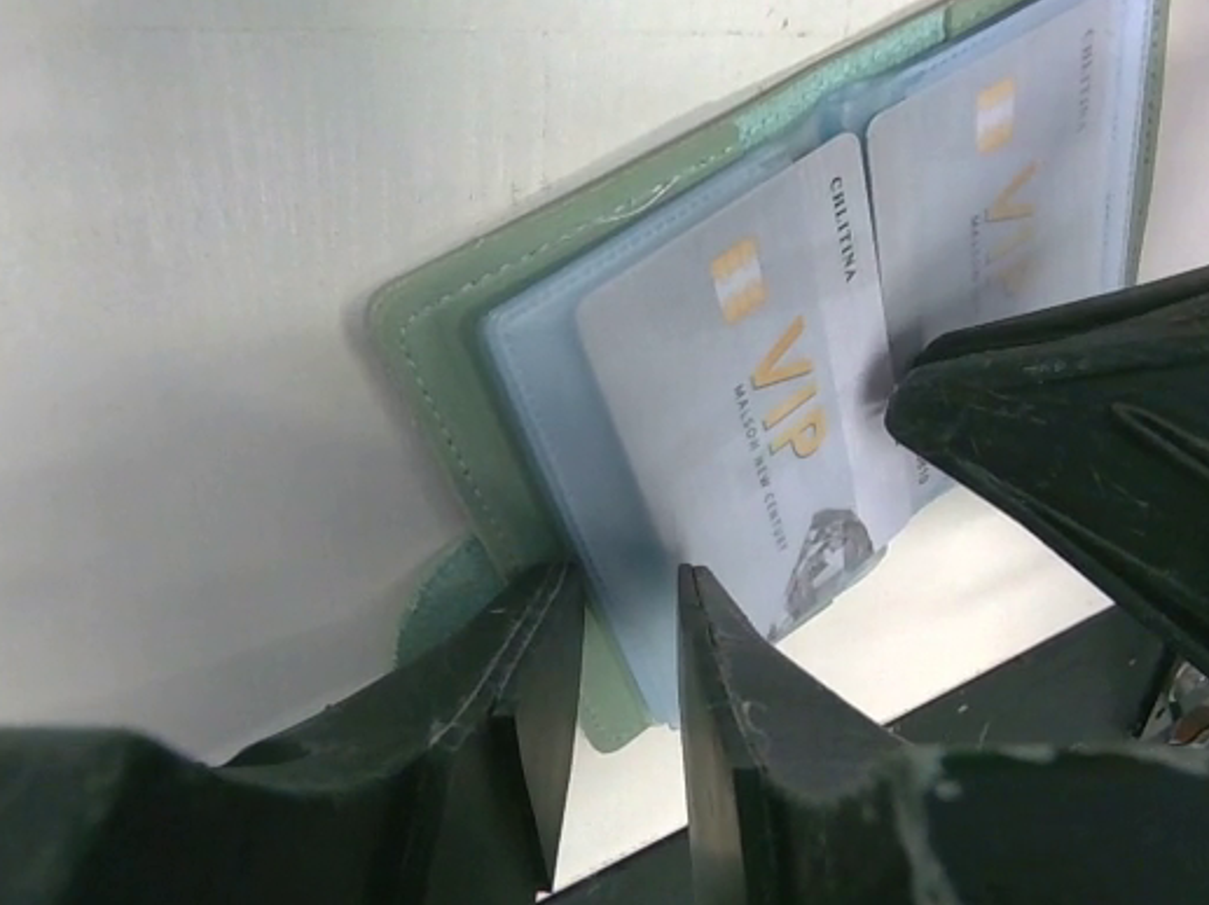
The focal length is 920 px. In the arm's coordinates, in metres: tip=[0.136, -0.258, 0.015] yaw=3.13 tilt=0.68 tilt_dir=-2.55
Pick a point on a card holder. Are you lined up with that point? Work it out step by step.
Card holder: at (440, 351)
Where the gripper would land if it went straight down: (620, 573)
Offset right in the picture: about -0.024 m
Offset up in the picture: about 0.043 m
Picture right, in the arm's axes = (cos(yaw), sin(yaw)) = (cos(3.13), sin(3.13)) = (-1.000, 0.012)
Picture up, in the arm's axes = (-sin(yaw), cos(yaw)) = (-0.012, -1.000)
Move = offset right * picture right + offset up * picture up = -0.024 * (-1.000, 0.012) + 0.043 * (-0.012, -1.000) = (0.023, -0.043) m
Target = tip + move = (0.136, -0.258) + (0.023, -0.043) = (0.159, -0.301) m
Length of the move = sqrt(0.023^2 + (-0.043)^2) = 0.049 m
Lined up (within 0.02 m)? 0.049 >= 0.02, so no
